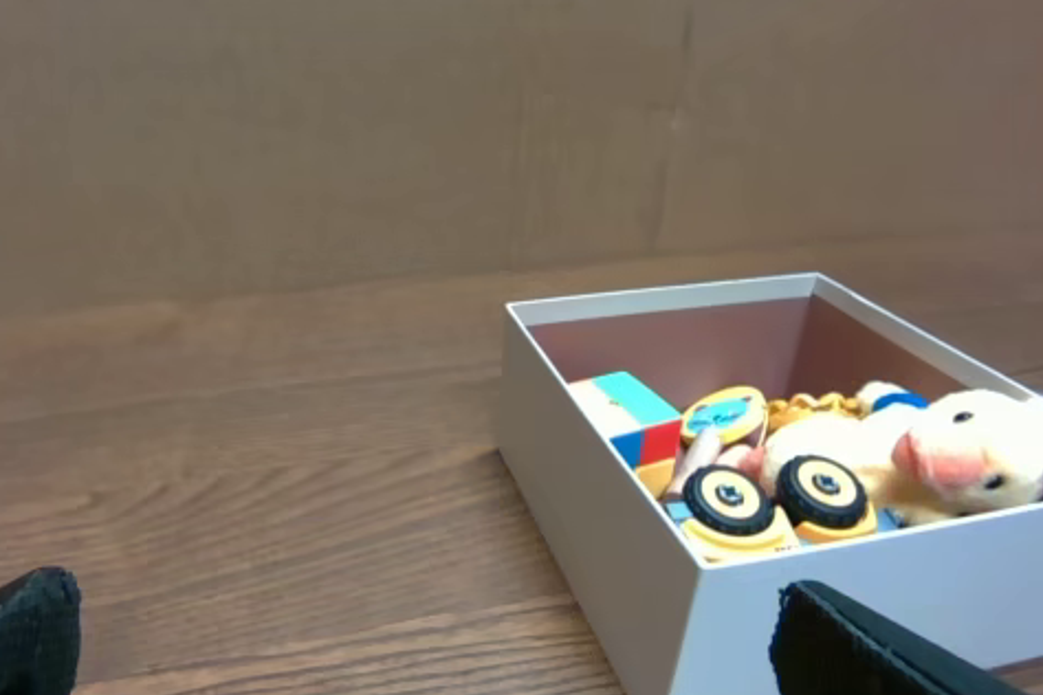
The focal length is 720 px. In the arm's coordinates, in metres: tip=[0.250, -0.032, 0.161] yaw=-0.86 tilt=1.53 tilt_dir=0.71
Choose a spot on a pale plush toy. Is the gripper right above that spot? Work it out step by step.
Pale plush toy: at (964, 456)
Where the gripper would land: below the image
Error right in the image ≈ 0.206 m
Error up in the image ≈ 0.152 m
Image right, in the arm's axes = (cos(yaw), sin(yaw)) = (cos(-0.86), sin(-0.86)) = (0.652, -0.758)
Image up, in the arm's axes = (-sin(yaw), cos(yaw)) = (0.758, 0.652)
Move = error right * image right + error up * image up = 0.206 * (0.652, -0.758) + 0.152 * (0.758, 0.652) = (0.250, -0.057) m
Goal = tip + move = (0.250, -0.032) + (0.250, -0.057) = (0.500, -0.089) m
Length of the move = sqrt(0.250^2 + (-0.057)^2) = 0.256 m
Lined up (within 0.02 m)? 0.256 >= 0.02, so no
